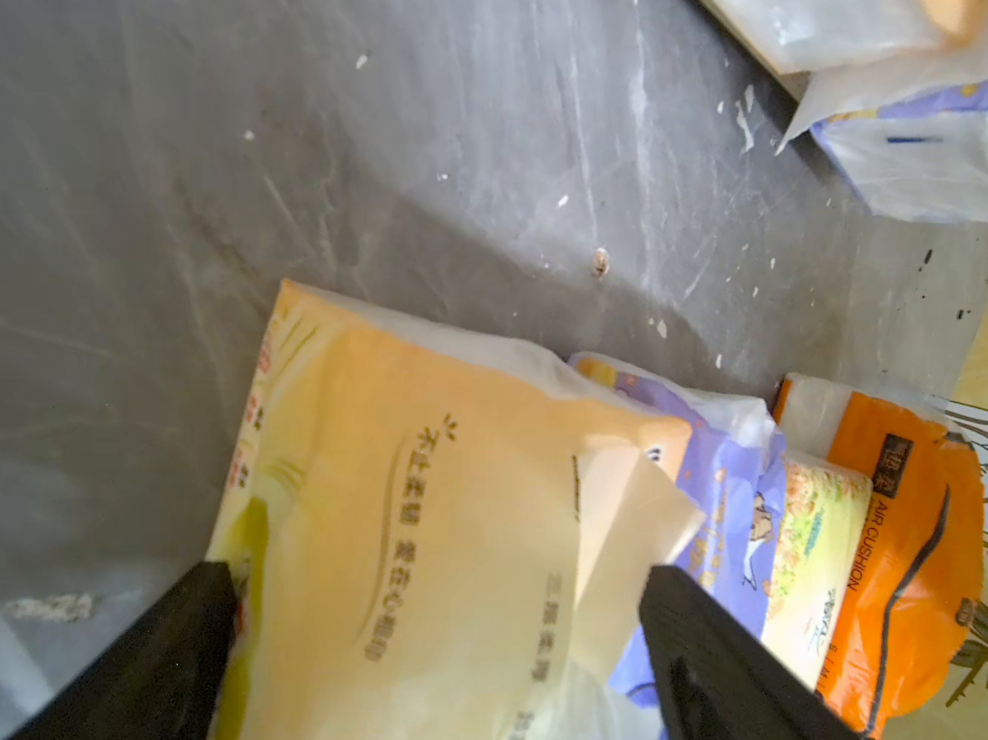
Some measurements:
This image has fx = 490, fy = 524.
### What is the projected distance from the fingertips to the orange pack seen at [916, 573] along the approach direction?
8.9 cm

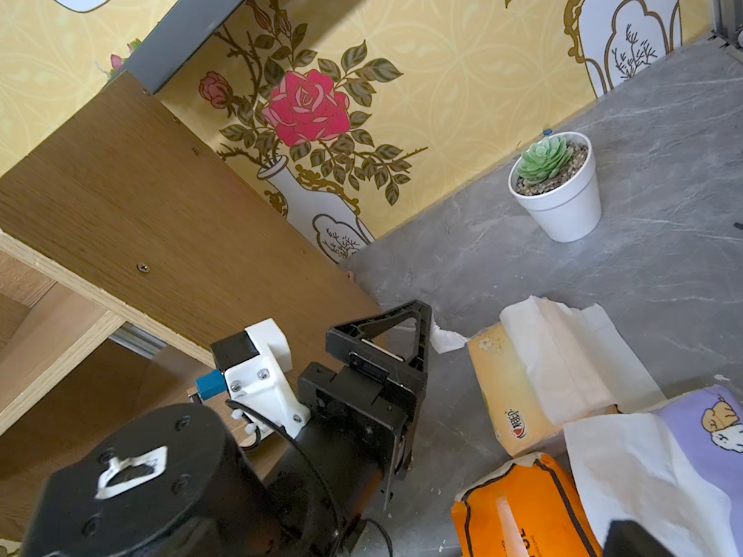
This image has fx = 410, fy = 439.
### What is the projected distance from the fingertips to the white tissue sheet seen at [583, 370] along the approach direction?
22.9 cm

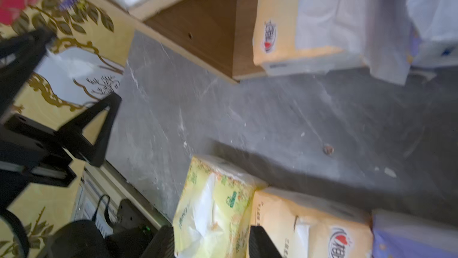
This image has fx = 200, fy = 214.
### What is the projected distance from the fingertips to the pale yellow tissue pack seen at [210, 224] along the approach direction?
9.4 cm

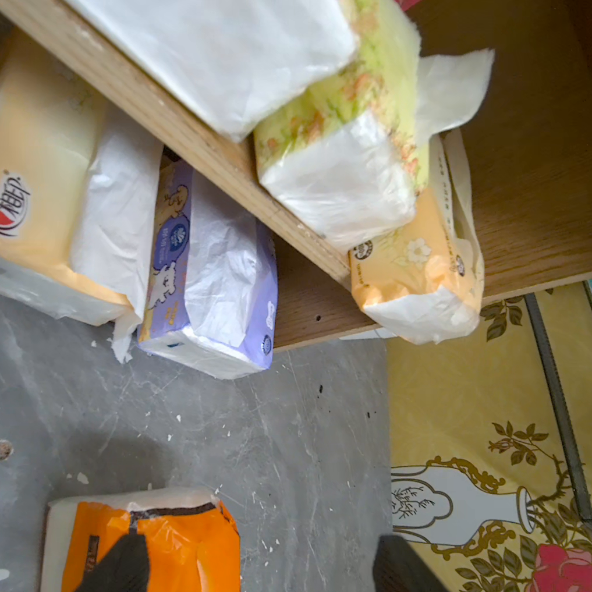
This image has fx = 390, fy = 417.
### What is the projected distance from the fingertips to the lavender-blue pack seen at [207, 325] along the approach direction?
15.4 cm

